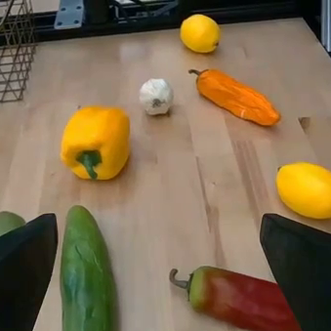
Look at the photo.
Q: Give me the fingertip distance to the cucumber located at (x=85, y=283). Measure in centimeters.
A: 17.7
